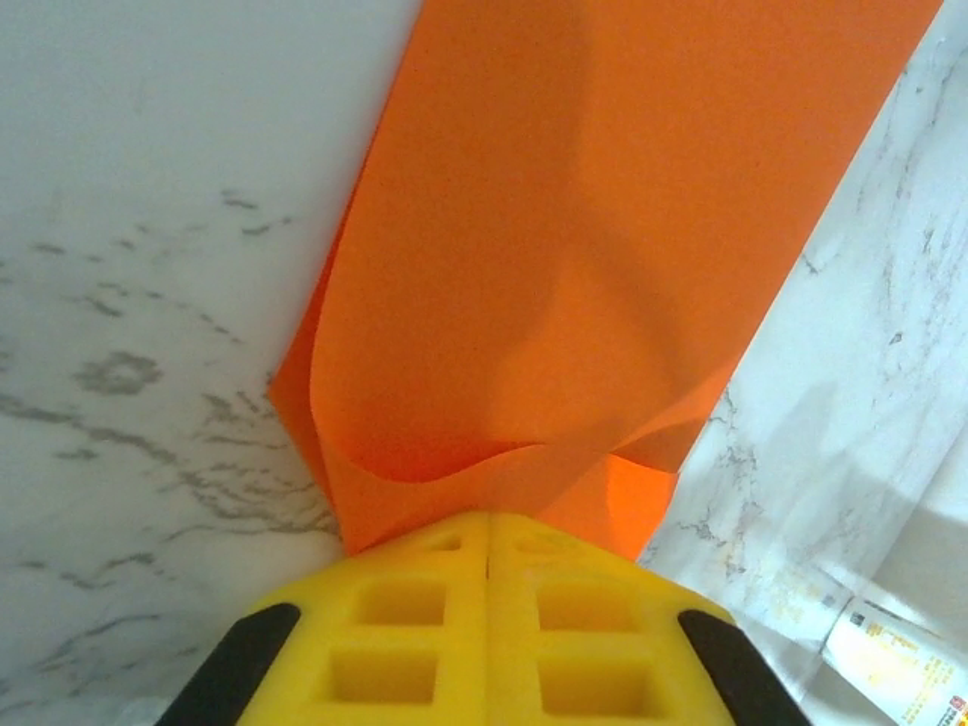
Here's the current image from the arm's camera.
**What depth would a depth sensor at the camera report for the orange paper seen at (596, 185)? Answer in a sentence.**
The depth is 3.1 inches.

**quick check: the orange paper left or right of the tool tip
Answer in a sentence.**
It's right for the orange paper.

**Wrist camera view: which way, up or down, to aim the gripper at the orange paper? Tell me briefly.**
Up, in the image.

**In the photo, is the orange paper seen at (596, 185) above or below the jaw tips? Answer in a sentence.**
In the photo, the orange paper seen at (596, 185) is above the jaw tips.

